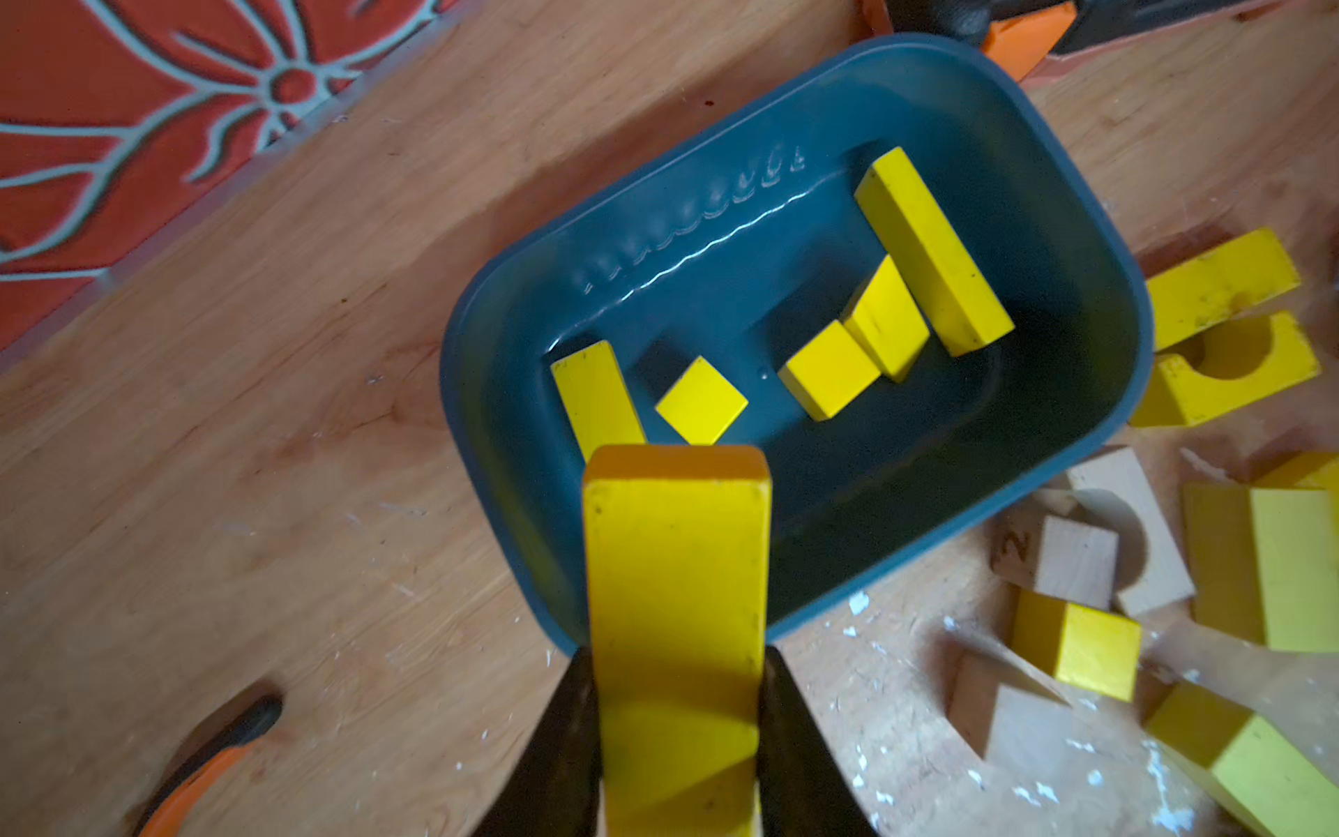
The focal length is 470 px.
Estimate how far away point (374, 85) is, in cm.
26.5
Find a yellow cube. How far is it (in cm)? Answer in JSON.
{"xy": [704, 402], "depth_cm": 20.3}
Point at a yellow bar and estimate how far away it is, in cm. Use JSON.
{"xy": [676, 503], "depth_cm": 7.1}
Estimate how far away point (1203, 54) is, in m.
0.237
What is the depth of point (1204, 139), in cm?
23.3
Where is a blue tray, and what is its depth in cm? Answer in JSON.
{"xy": [718, 254], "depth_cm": 23.9}
